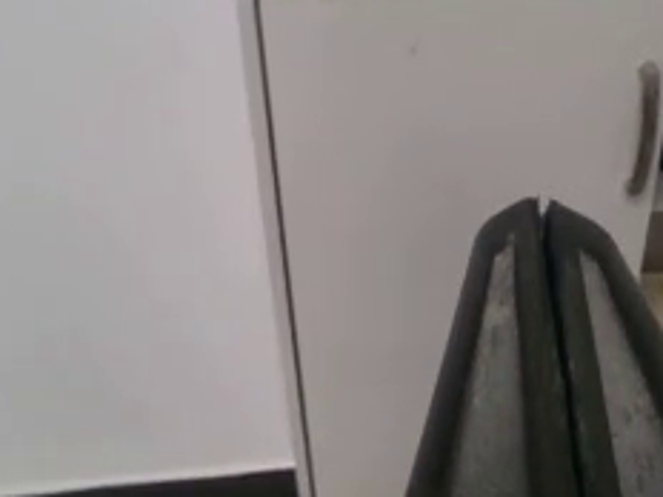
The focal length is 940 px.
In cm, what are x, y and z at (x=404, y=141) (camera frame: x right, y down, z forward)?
(4.3, -6.1, 53.4)

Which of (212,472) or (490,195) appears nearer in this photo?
(490,195)

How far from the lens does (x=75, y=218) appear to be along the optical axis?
0.881 meters

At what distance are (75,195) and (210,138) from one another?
0.131 m

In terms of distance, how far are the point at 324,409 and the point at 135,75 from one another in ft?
1.092

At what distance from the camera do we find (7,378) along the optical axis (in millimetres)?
986

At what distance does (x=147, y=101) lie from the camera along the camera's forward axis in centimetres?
81.7

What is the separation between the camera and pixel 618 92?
527mm

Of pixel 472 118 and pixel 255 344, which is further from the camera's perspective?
pixel 255 344

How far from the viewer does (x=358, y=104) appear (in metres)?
0.518

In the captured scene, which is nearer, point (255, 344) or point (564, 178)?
point (564, 178)

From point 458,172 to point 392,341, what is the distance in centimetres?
13.3

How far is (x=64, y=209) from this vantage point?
2.867ft

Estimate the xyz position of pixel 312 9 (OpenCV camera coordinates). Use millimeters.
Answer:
(-7, -121, 486)

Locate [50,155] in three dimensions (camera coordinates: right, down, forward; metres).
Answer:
(-0.234, -0.079, 0.843)

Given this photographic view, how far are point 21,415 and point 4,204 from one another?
0.260 m

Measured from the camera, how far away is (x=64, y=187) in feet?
2.822

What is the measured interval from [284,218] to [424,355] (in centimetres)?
14.8

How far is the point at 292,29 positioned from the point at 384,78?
0.056m

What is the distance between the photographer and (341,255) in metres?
0.574

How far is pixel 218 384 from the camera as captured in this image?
100.9 centimetres
